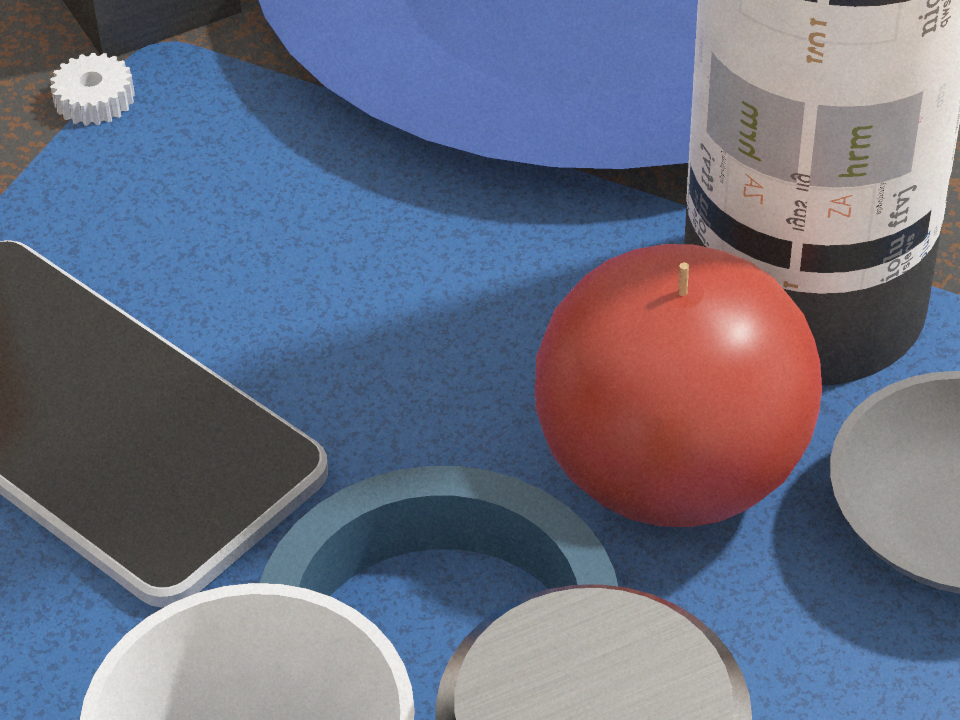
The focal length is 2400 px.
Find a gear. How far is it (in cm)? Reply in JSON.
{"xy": [92, 89], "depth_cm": 80.5}
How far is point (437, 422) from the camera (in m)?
0.713
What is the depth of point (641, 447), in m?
0.637
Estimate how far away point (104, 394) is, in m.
0.712
